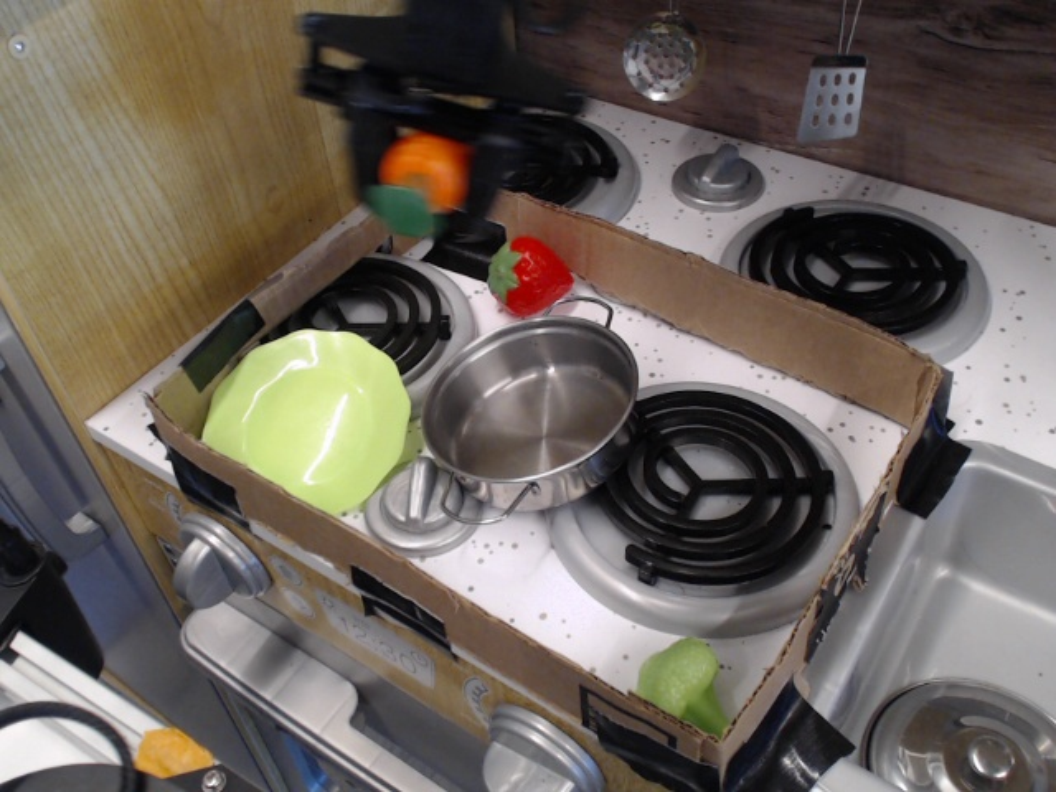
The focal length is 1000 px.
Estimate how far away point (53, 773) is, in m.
0.27
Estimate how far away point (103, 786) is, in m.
0.27
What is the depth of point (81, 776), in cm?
27.1
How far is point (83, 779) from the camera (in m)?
0.27
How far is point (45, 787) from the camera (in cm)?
27.0
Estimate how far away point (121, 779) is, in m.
0.27
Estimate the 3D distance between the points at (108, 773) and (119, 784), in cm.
0.5
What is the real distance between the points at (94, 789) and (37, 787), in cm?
1.6
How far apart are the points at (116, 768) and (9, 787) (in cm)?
2.8
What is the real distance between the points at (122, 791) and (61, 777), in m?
0.02
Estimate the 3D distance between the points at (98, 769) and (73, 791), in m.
0.008
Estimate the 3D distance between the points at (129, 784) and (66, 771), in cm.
1.9
